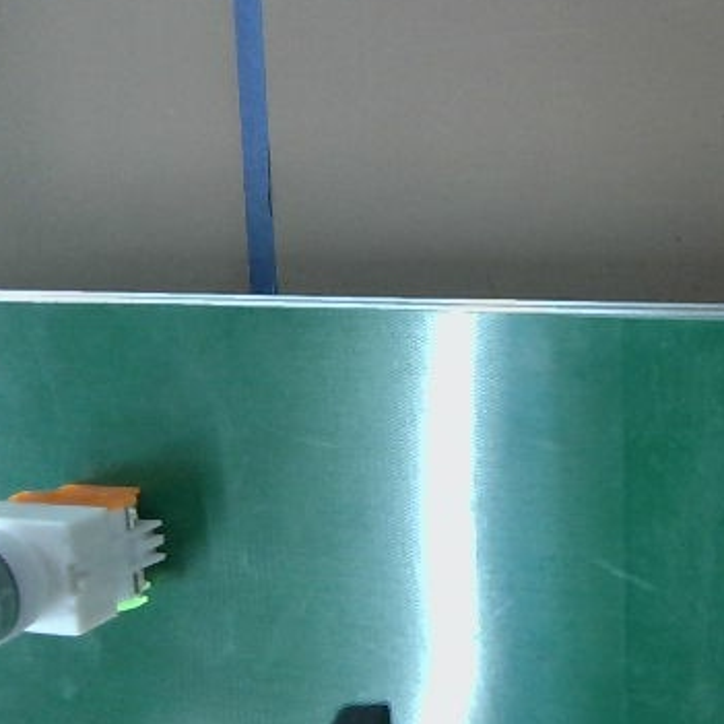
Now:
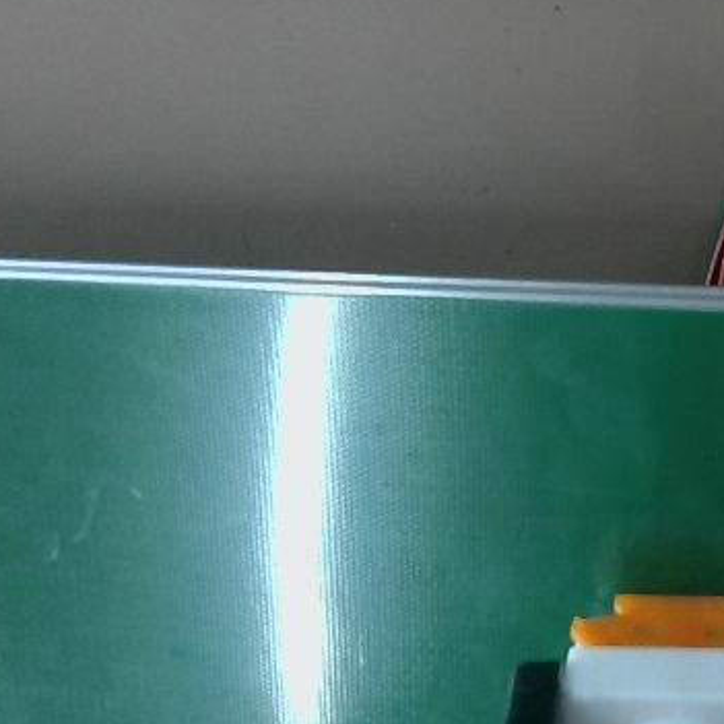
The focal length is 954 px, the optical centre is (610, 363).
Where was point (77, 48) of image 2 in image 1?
[369, 141]
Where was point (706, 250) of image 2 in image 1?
out of view
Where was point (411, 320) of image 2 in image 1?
[638, 332]
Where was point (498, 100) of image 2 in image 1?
[689, 168]
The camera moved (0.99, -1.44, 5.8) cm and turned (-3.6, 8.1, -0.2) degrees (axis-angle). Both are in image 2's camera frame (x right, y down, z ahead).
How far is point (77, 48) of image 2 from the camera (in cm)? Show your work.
In image 1: (369, 141)
Lens distortion: small
Corrected for the turn = (369, 141) rotated by (3.6, -8.1, 0.2) degrees = (214, 63)
Shift in x = 214 − 77 = 137 px
Pixels from centre = 214 − 610 = -396 px
Depth = (focal length × move right − pixels from centre × move ahead) ÷ shift = (954 × 0.99 − (-396) × 5.8) ÷ 137 = (944.46 − (-2296.8)) ÷ 137 = 3241.26 ÷ 137 = 23.7 cm
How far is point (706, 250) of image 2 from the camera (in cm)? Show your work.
In image 1: out of view, so can't triangulate
Estimated depth ≈ 22.8 cm
